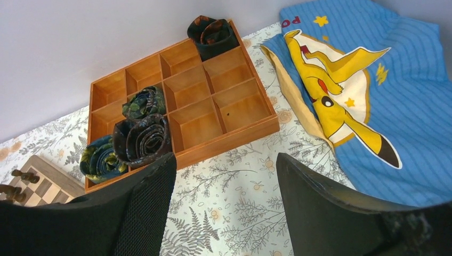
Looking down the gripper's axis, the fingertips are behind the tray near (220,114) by 21 centimetres.
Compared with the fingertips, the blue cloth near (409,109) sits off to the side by 27 centimetres to the right.
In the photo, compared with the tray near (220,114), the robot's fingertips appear lower.
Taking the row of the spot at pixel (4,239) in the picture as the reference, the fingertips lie above it.
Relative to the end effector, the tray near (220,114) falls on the left.
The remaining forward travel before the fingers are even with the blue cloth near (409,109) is 16 centimetres.
